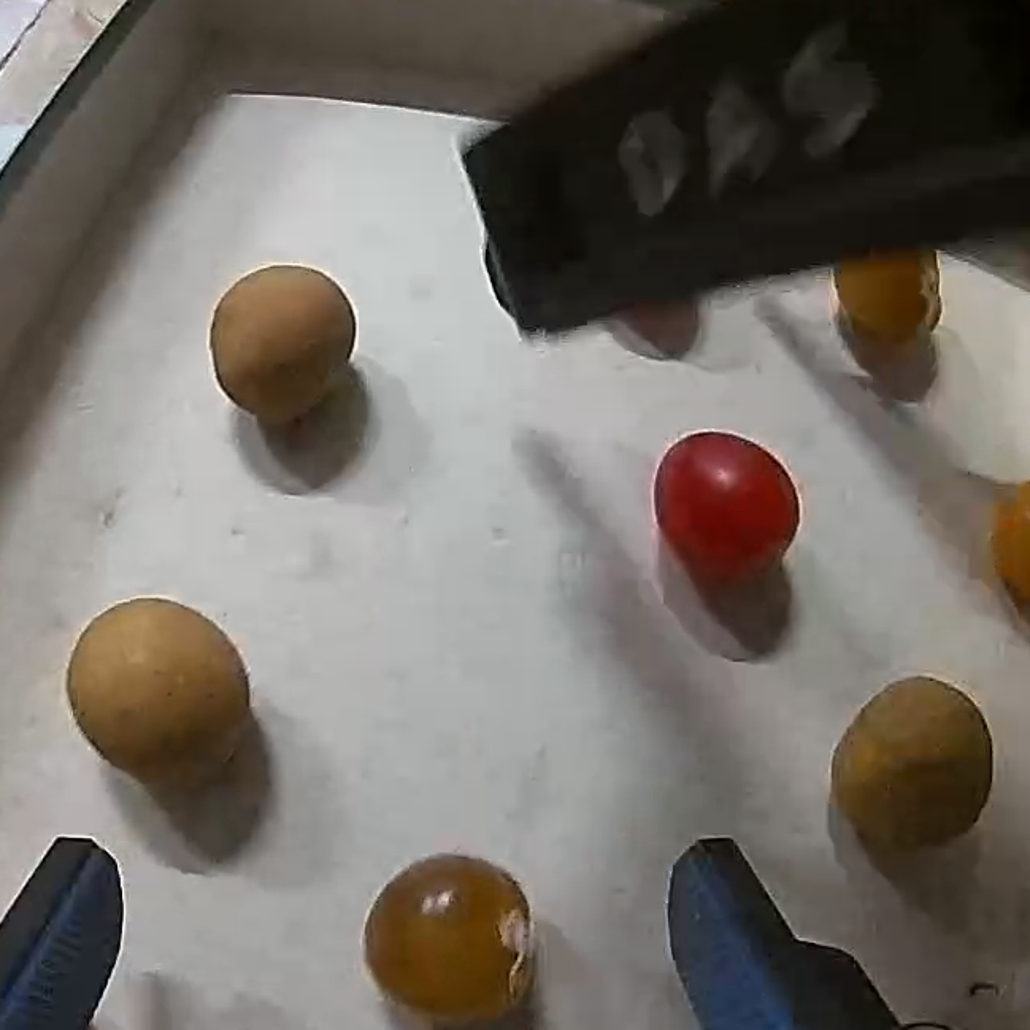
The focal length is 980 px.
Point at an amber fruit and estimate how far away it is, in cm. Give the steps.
Pixel: (446, 935)
Endpoints: (364, 947), (533, 940)
Size in the image = sqrt((533 - 364)**2 + (947 - 940)**2) = 169 px
Actual size ~ 2.2 cm
Depth = focal length * actual size / size in the image = 980 * 2.2 / 169 = 12.8 cm
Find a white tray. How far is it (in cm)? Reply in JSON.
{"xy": [227, 35], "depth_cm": 20.2}
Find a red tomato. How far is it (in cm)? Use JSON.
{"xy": [724, 505], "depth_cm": 14.0}
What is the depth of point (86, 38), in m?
0.213
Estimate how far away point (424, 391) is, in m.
0.169
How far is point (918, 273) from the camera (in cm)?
15.8
